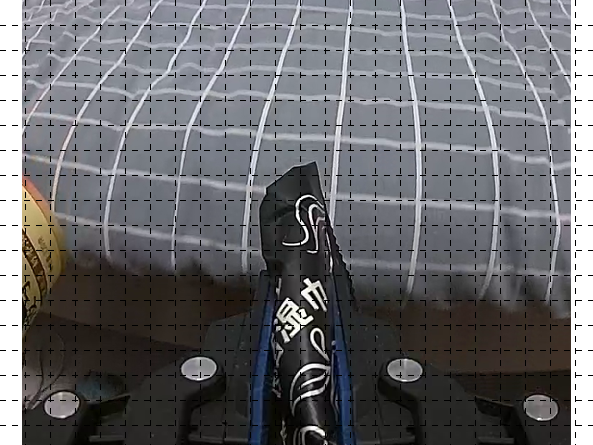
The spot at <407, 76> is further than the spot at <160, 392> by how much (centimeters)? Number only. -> 22.6
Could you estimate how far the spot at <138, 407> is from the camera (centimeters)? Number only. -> 6.8
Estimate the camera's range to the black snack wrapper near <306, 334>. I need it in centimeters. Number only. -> 8.9
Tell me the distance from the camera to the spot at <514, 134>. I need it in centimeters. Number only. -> 26.0
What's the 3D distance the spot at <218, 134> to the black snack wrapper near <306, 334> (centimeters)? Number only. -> 21.0
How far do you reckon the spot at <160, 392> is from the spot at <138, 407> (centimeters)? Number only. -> 0.6
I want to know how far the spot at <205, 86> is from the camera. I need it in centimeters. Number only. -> 30.6
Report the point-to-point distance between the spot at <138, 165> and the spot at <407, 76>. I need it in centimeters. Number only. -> 19.8
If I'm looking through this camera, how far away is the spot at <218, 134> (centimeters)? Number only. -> 27.6
